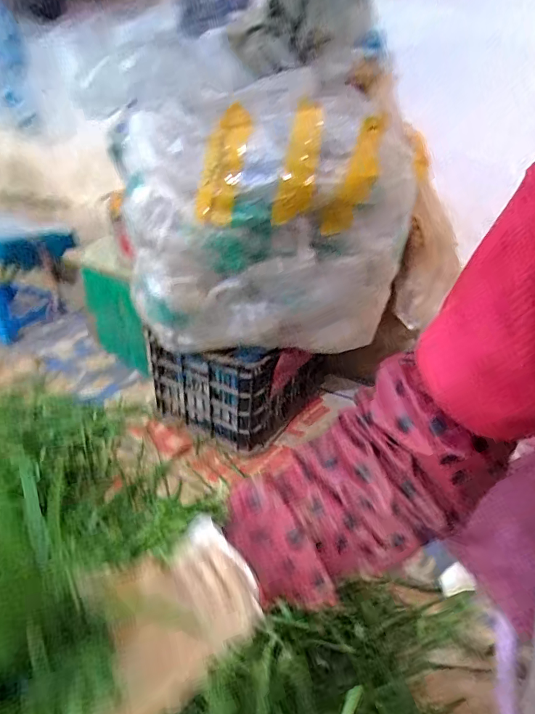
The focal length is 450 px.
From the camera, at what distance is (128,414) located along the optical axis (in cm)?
106.0

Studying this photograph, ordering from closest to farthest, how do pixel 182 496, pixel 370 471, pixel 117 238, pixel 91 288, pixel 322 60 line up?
pixel 370 471
pixel 322 60
pixel 182 496
pixel 117 238
pixel 91 288

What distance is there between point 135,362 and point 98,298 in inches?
7.86

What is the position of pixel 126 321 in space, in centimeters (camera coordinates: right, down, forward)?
(-37.3, -9.4, 118.0)

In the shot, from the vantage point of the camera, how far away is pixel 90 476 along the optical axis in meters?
0.90

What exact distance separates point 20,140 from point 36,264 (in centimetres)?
34.4

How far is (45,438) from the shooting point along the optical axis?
0.92 meters

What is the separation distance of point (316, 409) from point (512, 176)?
69.3 cm

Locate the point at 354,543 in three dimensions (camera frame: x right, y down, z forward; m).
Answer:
(0.059, 0.126, 0.300)

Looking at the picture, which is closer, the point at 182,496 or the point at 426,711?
the point at 426,711

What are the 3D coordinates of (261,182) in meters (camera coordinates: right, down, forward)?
(-0.008, -0.252, 0.642)

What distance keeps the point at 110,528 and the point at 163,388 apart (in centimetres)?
32.8

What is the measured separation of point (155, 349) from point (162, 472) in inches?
10.25

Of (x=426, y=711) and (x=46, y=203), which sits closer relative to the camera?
(x=426, y=711)

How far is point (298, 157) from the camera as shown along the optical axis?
624mm

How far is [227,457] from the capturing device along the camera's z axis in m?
0.99

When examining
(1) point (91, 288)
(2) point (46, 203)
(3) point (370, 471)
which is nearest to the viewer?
(3) point (370, 471)

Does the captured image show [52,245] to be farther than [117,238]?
Yes

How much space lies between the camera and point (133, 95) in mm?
719

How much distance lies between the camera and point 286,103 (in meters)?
0.68

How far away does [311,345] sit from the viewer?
0.90 meters

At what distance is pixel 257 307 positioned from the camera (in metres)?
0.78

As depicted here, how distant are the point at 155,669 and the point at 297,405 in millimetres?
959
